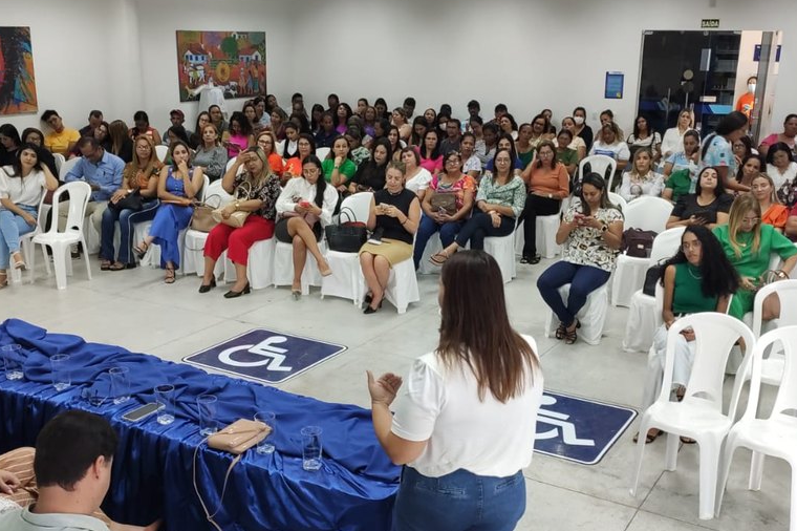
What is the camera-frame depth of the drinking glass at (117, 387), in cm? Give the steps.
Edges: (117, 366), (120, 405)
Actual size across the view ≈ 15.2 cm
Size in the image = √((120 - 117)² + (405 - 366)²) = 39 px
Focal length ≈ 830 px
Depth = focal length · actual size / size in the image = 830 · 15.2 / 39 = 323.5 cm
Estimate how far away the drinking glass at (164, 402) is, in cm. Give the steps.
Edges: (164, 384), (165, 425)
Actual size across the view ≈ 15.9 cm
Size in the image = √((165 - 164)² + (425 - 384)²) = 41 px
Depth = focal length · actual size / size in the image = 830 · 15.9 / 41 = 321.9 cm
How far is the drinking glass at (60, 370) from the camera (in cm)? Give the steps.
Edges: (60, 353), (61, 391)
Actual size across the view ≈ 15.9 cm
Size in the image = √((61 - 60)² + (391 - 353)²) = 38 px
Depth = focal length · actual size / size in the image = 830 · 15.9 / 38 = 347.3 cm
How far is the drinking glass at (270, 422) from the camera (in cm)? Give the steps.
Edges: (265, 411), (265, 454)
Actual size across the view ≈ 15.5 cm
Size in the image = 454 - 411 = 43 px
Depth = focal length · actual size / size in the image = 830 · 15.5 / 43 = 299.2 cm
